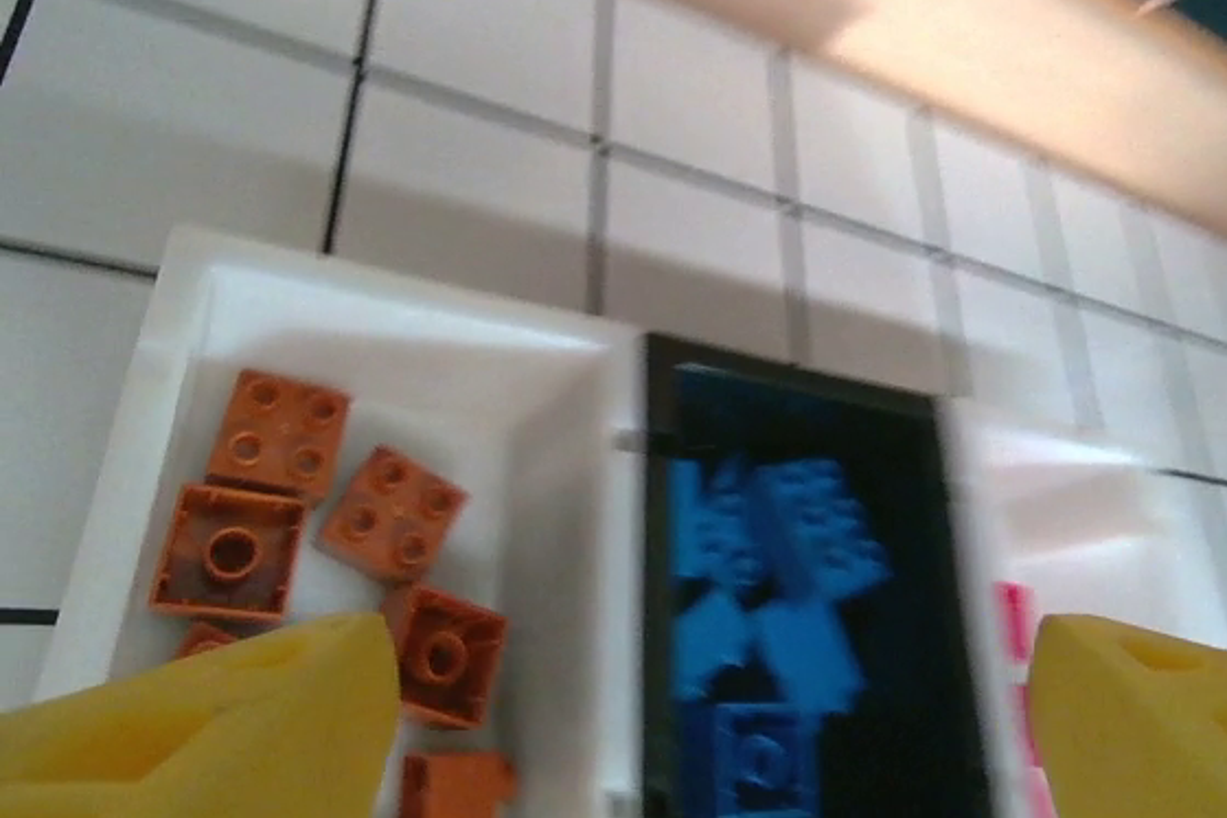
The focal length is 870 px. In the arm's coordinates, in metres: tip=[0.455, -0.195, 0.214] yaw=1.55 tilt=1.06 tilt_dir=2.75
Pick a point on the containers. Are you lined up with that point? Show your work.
Containers: at (395, 305)
Going straight down, the gripper lands at: (327, 740)
Gap right in the picture ≈ -0.018 m, after correcting for the viewing angle (in raw pixels, the point is right of the landing spot)
Gap up in the picture ≈ 0.096 m
Picture right, in the arm's axes = (cos(yaw), sin(yaw)) = (cos(1.55), sin(1.55)) = (0.021, 1.000)
Picture up, in the arm's axes = (-sin(yaw), cos(yaw)) = (-1.000, 0.021)
Move = gap right · picture right + gap up · picture up = -0.018 · (0.021, 1.000) + 0.096 · (-1.000, 0.021) = (-0.096, -0.016) m
Goal = tip + move = (0.455, -0.195) + (-0.096, -0.016) = (0.359, -0.211) m
Length of the move = √((-0.096)² + (-0.016)²) = 0.097 m
Lined up (within 0.02 m)? 0.097 ≥ 0.02, so no
